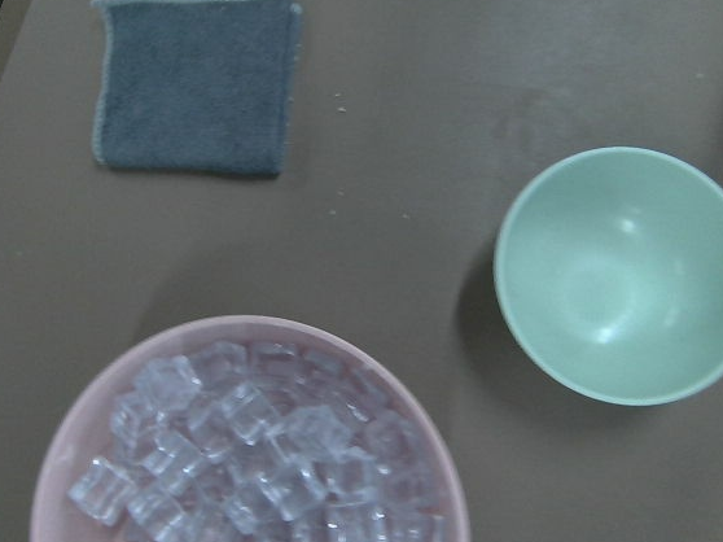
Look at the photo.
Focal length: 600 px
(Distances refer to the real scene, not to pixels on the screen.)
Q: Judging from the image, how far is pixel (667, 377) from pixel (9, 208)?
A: 0.416 m
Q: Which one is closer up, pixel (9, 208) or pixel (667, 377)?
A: pixel (667, 377)
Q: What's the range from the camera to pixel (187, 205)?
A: 0.391 m
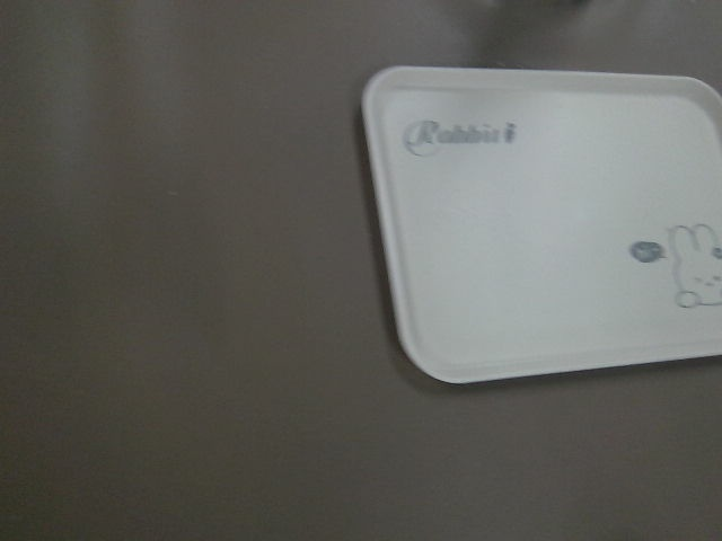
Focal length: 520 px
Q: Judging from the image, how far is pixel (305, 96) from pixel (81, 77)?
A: 0.147 m
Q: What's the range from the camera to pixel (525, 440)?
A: 0.342 m
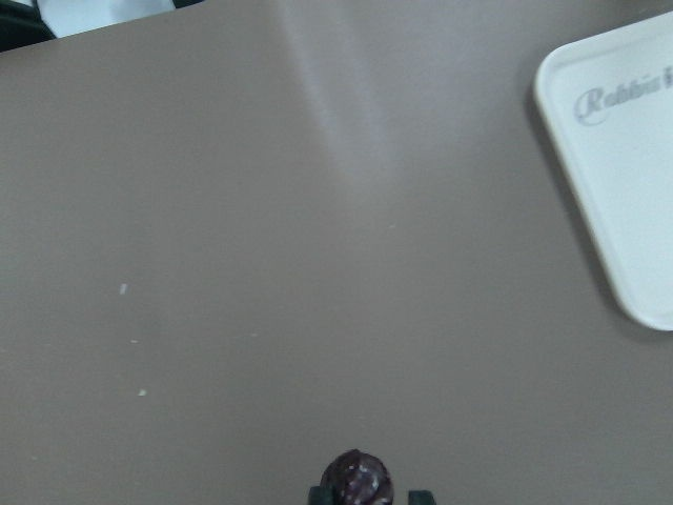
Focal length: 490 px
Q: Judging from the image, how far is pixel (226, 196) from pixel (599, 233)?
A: 0.268 m
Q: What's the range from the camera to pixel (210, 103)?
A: 0.362 m
